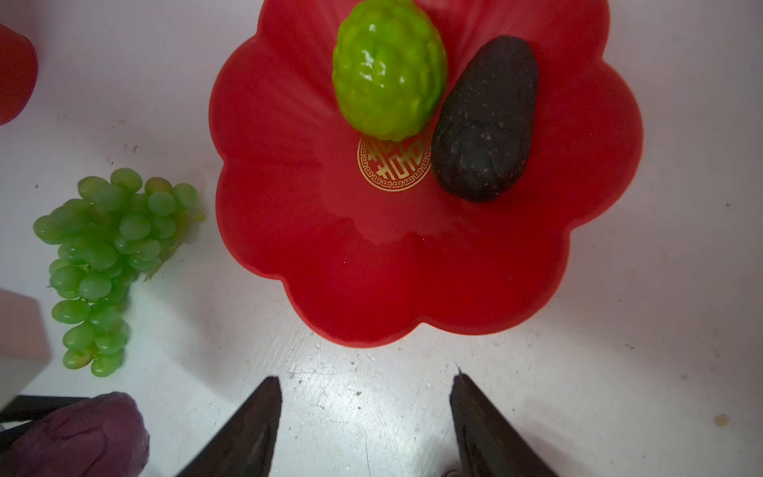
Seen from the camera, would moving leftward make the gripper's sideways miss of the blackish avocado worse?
Yes.
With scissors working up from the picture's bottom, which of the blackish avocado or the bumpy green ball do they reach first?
The blackish avocado.
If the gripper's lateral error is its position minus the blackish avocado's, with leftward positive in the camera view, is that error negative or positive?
Positive.
